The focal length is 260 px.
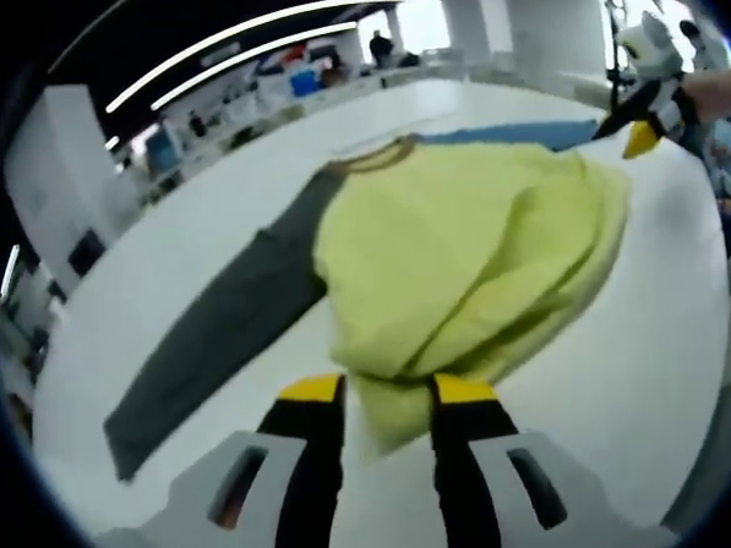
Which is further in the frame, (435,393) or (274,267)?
(274,267)

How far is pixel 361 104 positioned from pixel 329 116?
0.419ft

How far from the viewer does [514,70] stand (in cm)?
223.2

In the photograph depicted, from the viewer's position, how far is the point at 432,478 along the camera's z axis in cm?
9.3

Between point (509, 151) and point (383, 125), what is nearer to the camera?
point (509, 151)

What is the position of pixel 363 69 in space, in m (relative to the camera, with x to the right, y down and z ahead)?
(-0.067, -1.997, 1.971)

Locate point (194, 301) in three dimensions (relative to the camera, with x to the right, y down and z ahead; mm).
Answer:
(-184, 30, 234)

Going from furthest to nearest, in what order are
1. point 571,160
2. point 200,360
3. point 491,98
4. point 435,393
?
1. point 491,98
2. point 571,160
3. point 200,360
4. point 435,393

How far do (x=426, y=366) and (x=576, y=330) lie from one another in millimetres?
99

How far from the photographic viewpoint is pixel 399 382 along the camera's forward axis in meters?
0.126

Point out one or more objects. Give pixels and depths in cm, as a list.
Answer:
- white tabletop (203, 213): 41.0 cm
- dark grey sleeve (209, 335): 19.3 cm
- blue sleeve (523, 135): 31.2 cm
- shirt (462, 256): 15.4 cm
- collar (375, 159): 33.9 cm

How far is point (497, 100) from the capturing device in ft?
1.633

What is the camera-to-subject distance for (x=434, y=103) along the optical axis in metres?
0.554

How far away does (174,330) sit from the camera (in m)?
0.211

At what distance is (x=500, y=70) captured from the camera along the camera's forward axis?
216.5 centimetres

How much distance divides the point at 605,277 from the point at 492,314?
0.112m

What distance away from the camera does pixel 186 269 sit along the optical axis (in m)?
0.288

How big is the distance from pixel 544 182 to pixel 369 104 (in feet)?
2.275
